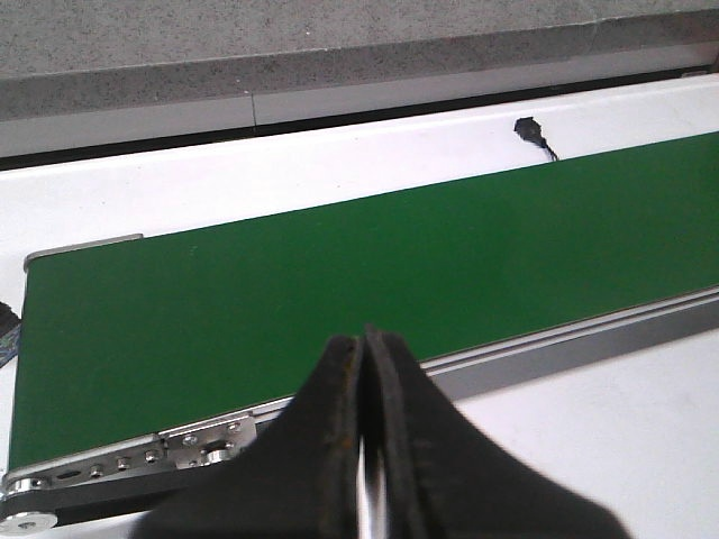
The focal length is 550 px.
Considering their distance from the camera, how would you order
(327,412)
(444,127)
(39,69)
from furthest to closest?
(444,127) > (39,69) > (327,412)

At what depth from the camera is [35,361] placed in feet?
1.102

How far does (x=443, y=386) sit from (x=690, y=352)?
8.64 inches

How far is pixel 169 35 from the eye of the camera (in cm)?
53.2

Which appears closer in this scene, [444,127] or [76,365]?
[76,365]

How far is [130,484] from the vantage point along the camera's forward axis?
30.3 cm

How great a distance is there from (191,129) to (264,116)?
0.076m

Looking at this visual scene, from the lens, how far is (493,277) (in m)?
0.395

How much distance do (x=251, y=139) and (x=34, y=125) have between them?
0.199 m

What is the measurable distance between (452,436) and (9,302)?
0.470m

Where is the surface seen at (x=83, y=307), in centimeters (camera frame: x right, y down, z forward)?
(-17.9, 3.9, 36.2)

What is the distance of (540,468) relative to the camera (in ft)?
1.265

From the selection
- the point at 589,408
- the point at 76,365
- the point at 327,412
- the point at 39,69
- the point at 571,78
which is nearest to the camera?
the point at 327,412

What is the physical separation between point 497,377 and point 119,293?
10.55 inches

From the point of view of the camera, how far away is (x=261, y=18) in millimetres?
561

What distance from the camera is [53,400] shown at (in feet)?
1.048

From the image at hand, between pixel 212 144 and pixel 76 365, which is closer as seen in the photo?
pixel 76 365

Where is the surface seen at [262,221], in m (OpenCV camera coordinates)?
(-0.074, -0.019, 0.417)

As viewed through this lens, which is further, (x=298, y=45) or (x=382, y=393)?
(x=298, y=45)

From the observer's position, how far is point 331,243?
1.340 ft

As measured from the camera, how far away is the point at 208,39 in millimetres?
530

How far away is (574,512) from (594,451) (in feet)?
1.269

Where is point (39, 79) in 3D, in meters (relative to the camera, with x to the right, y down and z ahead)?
(-0.276, -0.145, 0.482)
